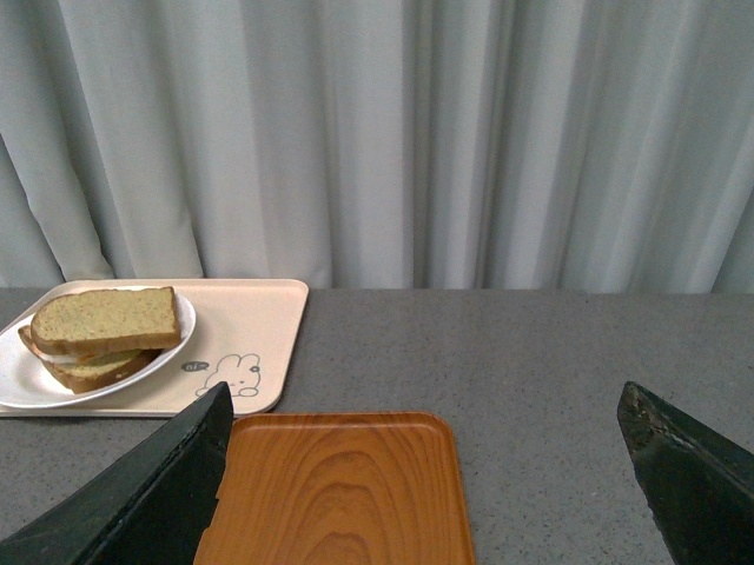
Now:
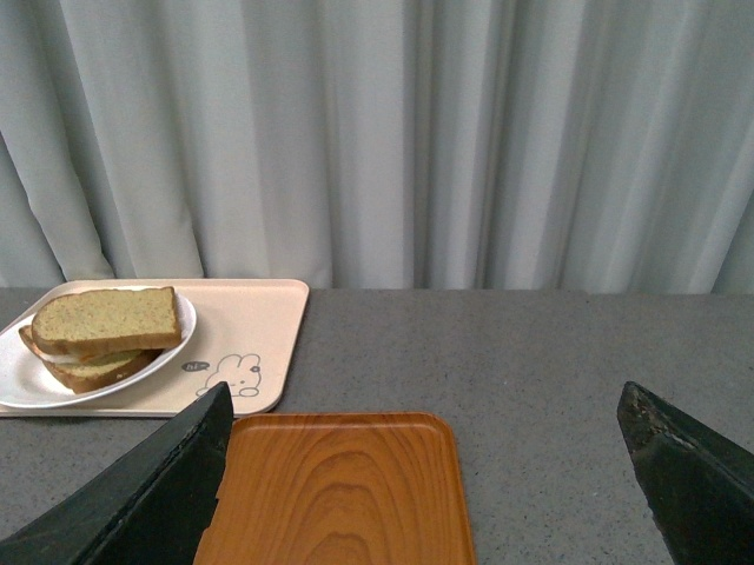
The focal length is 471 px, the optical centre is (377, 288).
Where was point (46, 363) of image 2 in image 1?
[45, 363]
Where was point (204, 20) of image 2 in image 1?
[203, 20]
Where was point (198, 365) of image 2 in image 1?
[197, 365]
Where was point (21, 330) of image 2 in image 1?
[21, 330]
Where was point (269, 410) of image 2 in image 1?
[268, 410]
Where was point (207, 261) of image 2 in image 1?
[207, 262]
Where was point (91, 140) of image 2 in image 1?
[90, 141]
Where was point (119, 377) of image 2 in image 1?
[118, 377]
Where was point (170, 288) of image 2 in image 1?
[169, 289]
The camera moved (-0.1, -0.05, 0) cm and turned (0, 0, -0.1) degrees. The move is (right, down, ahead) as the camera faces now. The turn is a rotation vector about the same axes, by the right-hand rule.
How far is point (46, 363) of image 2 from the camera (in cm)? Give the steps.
Same point in image 1: (45, 363)
Lens distortion: small
With the camera's turn undone = (45, 363) rotated by (0, 0, 0.1) degrees = (45, 362)
Disparity in x = 45 - 46 = -1 px, too small to triangulate
Depth ~ 49.4 cm
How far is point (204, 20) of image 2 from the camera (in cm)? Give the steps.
Same point in image 1: (203, 20)
Lens distortion: small
With the camera's turn undone = (203, 20) rotated by (0, 0, 0.1) degrees = (203, 20)
Disparity in x = 203 - 204 = -1 px, too small to triangulate
Depth ~ 51.9 cm
